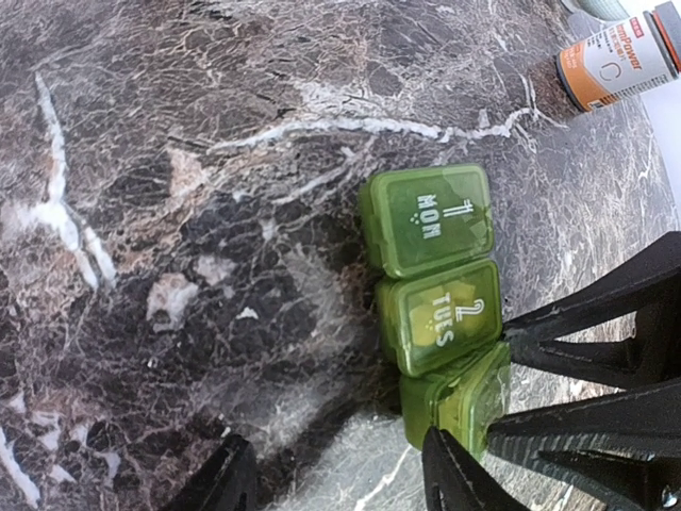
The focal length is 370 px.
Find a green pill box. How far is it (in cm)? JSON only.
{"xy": [427, 217], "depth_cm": 10.6}
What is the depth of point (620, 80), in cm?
17.5
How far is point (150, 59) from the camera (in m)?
0.09
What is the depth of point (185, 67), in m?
0.10
